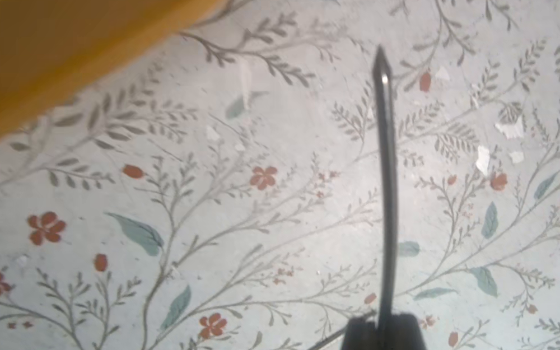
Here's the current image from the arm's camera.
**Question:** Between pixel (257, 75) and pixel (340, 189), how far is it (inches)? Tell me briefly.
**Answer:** Close to 2.9 inches.

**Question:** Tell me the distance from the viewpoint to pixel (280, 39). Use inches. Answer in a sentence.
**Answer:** That's 7.4 inches.

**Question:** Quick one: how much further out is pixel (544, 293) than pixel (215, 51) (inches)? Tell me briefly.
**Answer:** By about 1.9 inches.

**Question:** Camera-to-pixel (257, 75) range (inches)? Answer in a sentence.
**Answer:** It's 7.7 inches away.

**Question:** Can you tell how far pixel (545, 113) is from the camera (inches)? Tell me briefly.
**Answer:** Looks like 7.8 inches.

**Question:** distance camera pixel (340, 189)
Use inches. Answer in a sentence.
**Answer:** It's 8.4 inches away.

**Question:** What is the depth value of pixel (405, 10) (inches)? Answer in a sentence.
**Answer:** The camera is 7.1 inches from pixel (405, 10).

